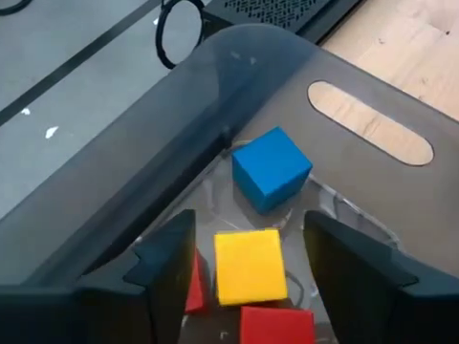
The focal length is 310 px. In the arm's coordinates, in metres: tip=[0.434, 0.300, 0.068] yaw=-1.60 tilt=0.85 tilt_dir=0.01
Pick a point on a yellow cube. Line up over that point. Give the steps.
Yellow cube: pixel (251, 282)
Where the gripper would land: (247, 252)
Error right in the image ≈ 0.000 m
Error up in the image ≈ -0.013 m
Image right, in the arm's axes = (cos(yaw), sin(yaw)) = (cos(-1.60), sin(-1.60)) = (-0.029, -1.000)
Image up, in the arm's axes = (-sin(yaw), cos(yaw)) = (1.000, -0.029)
Move = error right × image right + error up × image up = 0.000 × (-0.029, -1.000) + (-0.013) × (1.000, -0.029) = (-0.013, 0.000) m
Target = tip + move = (0.434, 0.300) + (-0.013, 0.000) = (0.421, 0.300) m
Length of the move = √((-0.013)² + 0.000²) = 0.013 m
Lined up to begin with (within 0.02 m)? 0.013 < 0.02, so yes
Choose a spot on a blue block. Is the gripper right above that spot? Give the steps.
Blue block: pixel (271, 163)
Where the gripper would land: (247, 252)
Error right in the image ≈ 0.013 m
Error up in the image ≈ 0.043 m
Image right, in the arm's axes = (cos(yaw), sin(yaw)) = (cos(-1.60), sin(-1.60)) = (-0.029, -1.000)
Image up, in the arm's axes = (-sin(yaw), cos(yaw)) = (1.000, -0.029)
Move = error right × image right + error up × image up = 0.013 × (-0.029, -1.000) + 0.043 × (1.000, -0.029) = (0.043, -0.014) m
Target = tip + move = (0.434, 0.300) + (0.043, -0.014) = (0.477, 0.286) m
Length of the move = √(0.043² + (-0.014)²) = 0.045 m
Lined up (within 0.02 m)? 0.045 ≥ 0.02, so no
